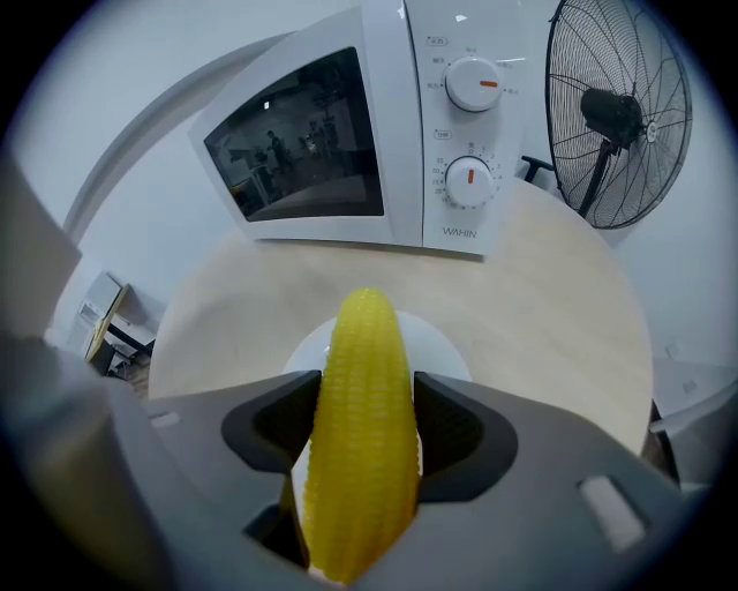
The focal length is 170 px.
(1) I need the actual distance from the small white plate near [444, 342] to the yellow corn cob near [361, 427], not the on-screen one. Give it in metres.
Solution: 0.098 m
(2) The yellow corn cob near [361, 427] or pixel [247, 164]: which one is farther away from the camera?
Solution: Pixel [247, 164]
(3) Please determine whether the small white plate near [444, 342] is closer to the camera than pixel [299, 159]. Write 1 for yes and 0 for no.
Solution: 1
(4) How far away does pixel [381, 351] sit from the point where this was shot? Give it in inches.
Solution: 3.3 in
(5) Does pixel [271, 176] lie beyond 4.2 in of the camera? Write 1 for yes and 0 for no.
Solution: 1
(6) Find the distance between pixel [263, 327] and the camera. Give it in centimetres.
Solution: 18.7 cm
